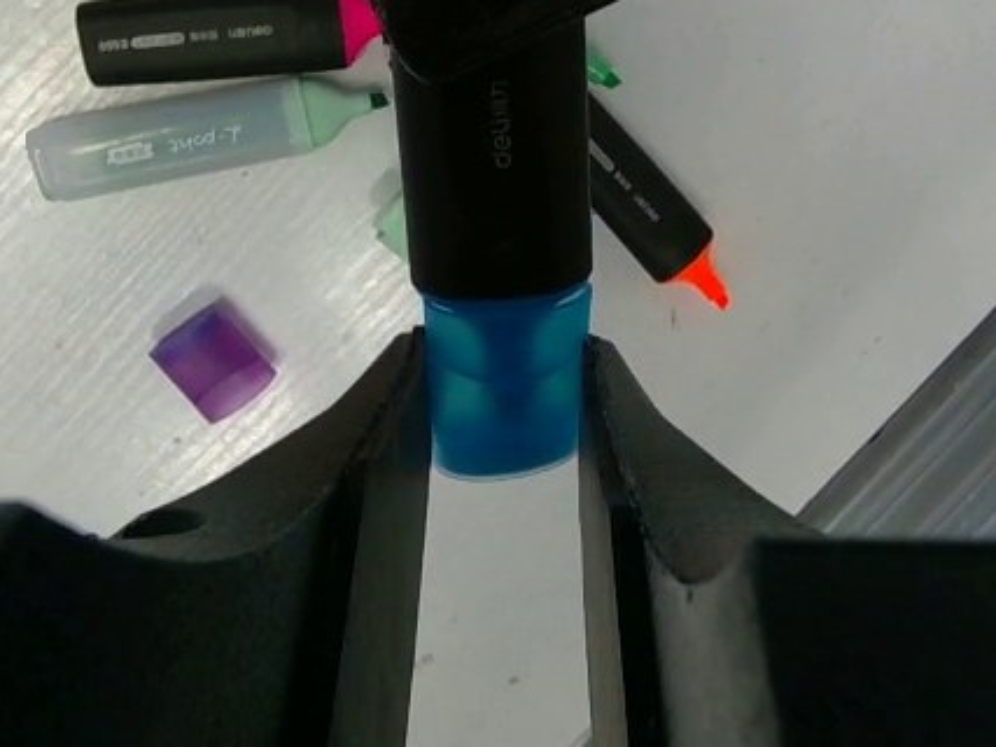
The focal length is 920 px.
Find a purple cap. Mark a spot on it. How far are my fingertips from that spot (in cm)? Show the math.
Where the fingertips would meet: pixel (510, 357), depth ≈ 14.9 cm
Purple cap: pixel (211, 353), depth ≈ 28.8 cm
Ahead = object depth - fingertip depth = 28.8 - 14.9 = 13.9 cm
Right of the fingertips ≈ -10.0 cm
Down from the fingertips ≈ 1.6 cm
Distance = √(ahead² + right² + down²) = √(13.9² + (-10.0)² + 1.6²) = 17.2 cm
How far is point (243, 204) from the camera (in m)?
0.29
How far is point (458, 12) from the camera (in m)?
0.11
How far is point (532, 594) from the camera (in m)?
0.36
